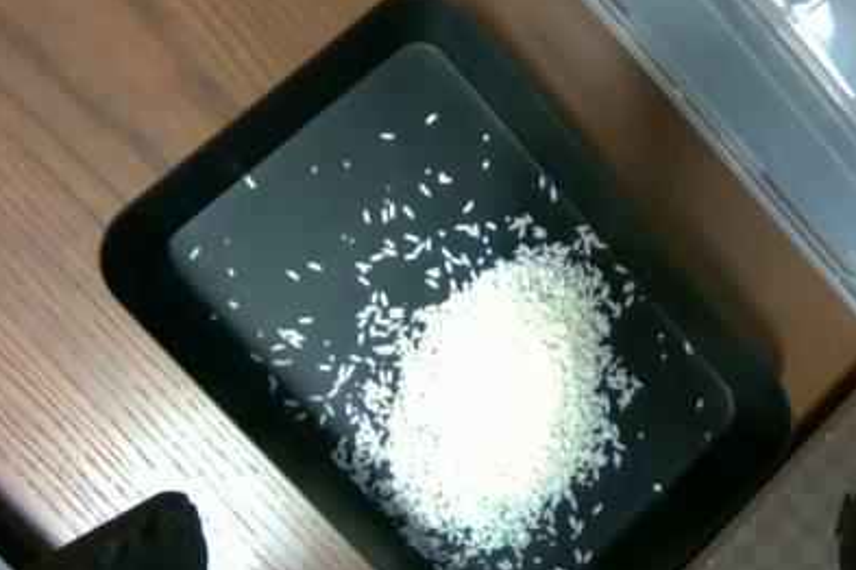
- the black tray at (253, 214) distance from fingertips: 0.268 meters
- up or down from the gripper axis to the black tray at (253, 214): down
